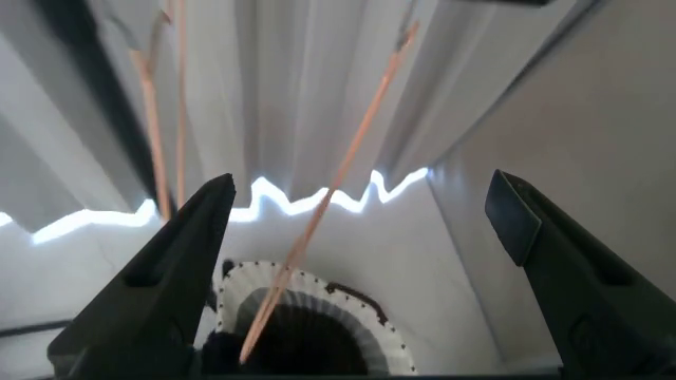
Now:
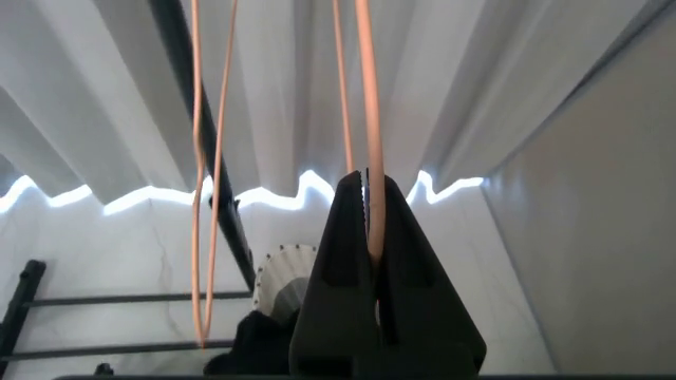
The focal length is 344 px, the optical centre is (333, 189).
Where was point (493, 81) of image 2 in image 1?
[432, 87]
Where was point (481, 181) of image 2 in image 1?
[426, 172]
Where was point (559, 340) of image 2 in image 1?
[497, 314]
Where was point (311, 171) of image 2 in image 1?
[262, 179]
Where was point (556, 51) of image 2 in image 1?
[485, 59]
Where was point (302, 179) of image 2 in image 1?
[254, 188]
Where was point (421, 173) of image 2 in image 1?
[373, 174]
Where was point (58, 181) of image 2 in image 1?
out of view
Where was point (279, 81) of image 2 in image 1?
[224, 98]
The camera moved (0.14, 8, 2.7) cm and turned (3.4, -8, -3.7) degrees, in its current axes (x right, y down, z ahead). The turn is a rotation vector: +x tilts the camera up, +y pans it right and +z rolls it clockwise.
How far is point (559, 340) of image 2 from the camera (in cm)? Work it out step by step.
Same point in image 1: (497, 314)
Lens distortion: small
With the camera's turn undone = (497, 314) rotated by (-3.4, 8, 3.7) degrees = (556, 362)
Shift in y = 362 − 340 = 22 px
Pixels from centre = 362 − 189 = 173 px
Depth = (focal length × move down − pixels from centre × move ahead) / shift = (344 × 8 − 173 × 2.7) / 22 = (2752 − 467.1) / 22 = 2284.9 / 22 = 103.9 cm
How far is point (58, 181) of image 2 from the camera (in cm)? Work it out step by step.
Same point in image 1: out of view, so can't triangulate
Depth ≈ 113.5 cm
